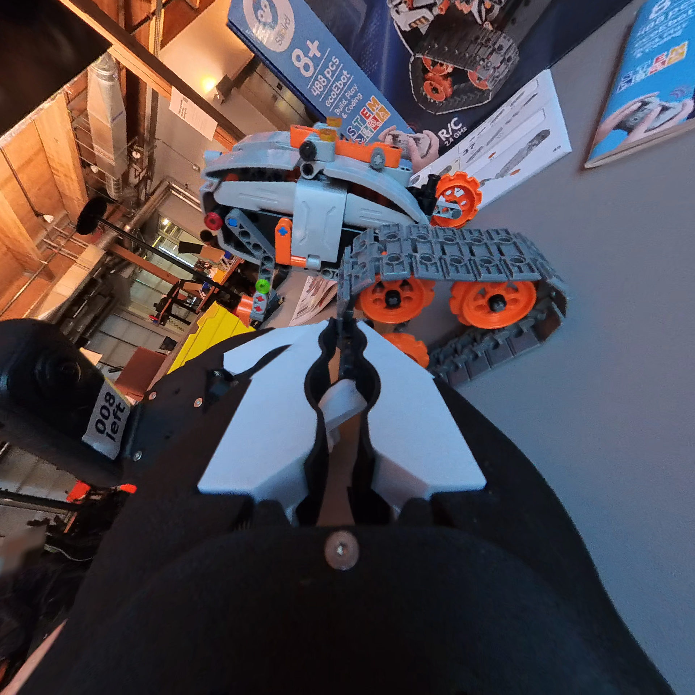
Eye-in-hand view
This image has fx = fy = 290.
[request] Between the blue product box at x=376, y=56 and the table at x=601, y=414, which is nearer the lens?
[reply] The table
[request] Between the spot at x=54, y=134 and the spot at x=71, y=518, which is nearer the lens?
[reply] The spot at x=71, y=518
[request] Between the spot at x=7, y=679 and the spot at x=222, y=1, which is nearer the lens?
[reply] The spot at x=7, y=679
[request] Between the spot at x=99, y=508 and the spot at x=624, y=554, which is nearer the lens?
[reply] The spot at x=624, y=554
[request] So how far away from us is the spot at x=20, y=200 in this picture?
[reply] About 417 cm
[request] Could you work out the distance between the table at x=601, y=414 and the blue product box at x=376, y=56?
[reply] About 32 cm
